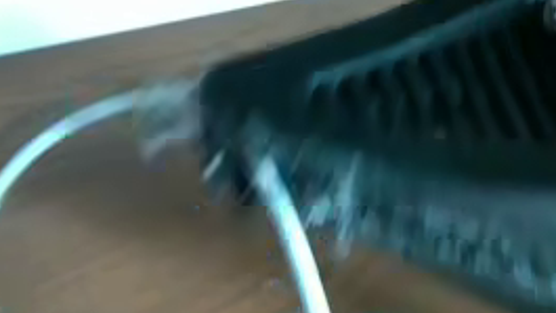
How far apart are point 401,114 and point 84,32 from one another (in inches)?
24.40

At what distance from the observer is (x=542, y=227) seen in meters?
0.088

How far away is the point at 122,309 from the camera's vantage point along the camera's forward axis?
519mm

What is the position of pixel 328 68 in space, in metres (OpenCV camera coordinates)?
(0.008, -0.014, 0.105)

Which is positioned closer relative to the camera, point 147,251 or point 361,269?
point 147,251

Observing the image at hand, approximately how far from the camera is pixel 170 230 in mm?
577

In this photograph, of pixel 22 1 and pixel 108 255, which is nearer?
pixel 108 255

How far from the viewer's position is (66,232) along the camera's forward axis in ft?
1.781

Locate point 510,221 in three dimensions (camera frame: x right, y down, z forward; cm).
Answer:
(3.1, 0.9, 8.9)

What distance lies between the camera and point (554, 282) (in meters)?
0.096

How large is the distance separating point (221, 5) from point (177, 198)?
0.275 meters

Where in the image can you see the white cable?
(294, 240)

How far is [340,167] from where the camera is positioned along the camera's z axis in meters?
0.093

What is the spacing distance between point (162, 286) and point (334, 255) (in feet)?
0.528

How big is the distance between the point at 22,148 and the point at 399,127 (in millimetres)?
528

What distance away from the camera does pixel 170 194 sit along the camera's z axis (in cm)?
60.0

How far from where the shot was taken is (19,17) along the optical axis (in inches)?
24.07

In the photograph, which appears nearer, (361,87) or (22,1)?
(361,87)
